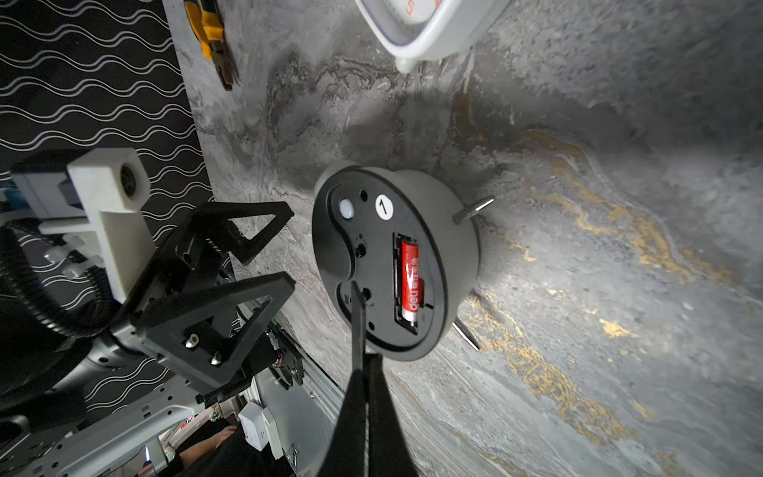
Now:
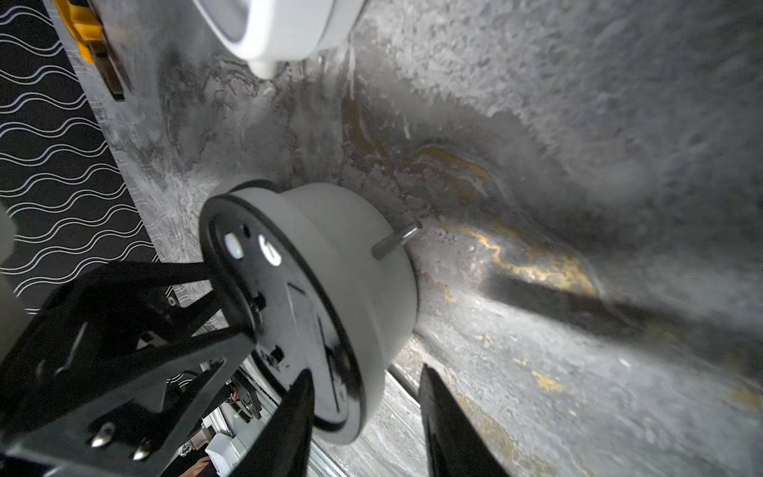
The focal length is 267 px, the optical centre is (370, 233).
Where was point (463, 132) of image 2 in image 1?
[564, 120]
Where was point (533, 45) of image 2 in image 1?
[634, 56]
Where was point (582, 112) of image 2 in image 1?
[669, 105]
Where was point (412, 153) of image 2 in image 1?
[514, 136]
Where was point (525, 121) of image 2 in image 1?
[620, 111]
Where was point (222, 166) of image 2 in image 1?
[319, 147]
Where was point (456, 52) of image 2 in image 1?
[567, 59]
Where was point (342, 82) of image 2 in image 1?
[458, 80]
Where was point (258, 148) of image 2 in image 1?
[362, 132]
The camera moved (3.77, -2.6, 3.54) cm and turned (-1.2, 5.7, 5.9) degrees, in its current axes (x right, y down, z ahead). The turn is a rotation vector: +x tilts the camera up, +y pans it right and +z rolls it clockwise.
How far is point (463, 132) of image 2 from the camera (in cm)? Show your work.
Same point in image 1: (564, 120)
Lens distortion: small
Corrected for the turn = (564, 120) rotated by (1.2, -5.7, -5.9) degrees = (516, 103)
Shift in x = 516 - 463 = 53 px
Pixels from centre = 516 - 370 = 146 px
Depth = (focal length * move right - pixels from centre * move ahead) / shift = (267 * 3.77 - 146 * 3.54) / 53 = (1006.59 - 516.84) / 53 = 489.75 / 53 = 9.2 cm
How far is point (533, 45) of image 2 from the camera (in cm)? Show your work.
Same point in image 1: (634, 56)
Lens distortion: small, but non-square pixels can throw off triangulation
Depth: about 7.2 cm
